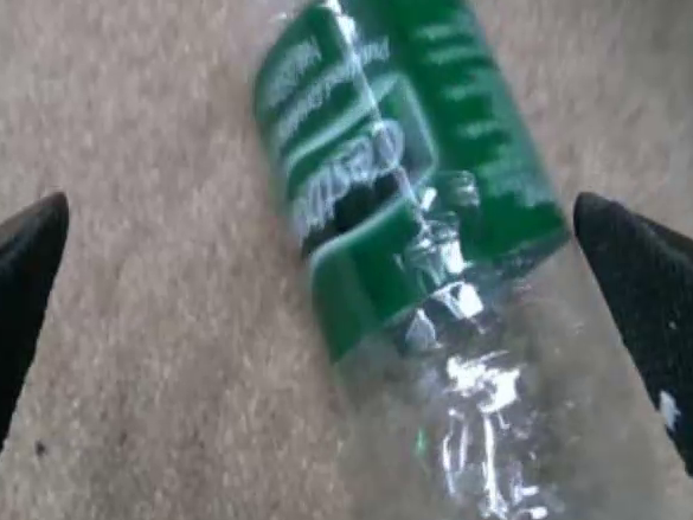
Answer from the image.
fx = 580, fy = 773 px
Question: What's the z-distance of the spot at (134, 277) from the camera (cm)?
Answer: 18.1

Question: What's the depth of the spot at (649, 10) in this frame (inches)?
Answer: 8.1

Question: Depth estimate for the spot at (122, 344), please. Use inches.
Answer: 6.9

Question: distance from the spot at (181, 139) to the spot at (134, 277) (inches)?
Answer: 1.5

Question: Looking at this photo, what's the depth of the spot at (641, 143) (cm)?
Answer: 19.4

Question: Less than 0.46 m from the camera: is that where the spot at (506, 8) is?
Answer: Yes

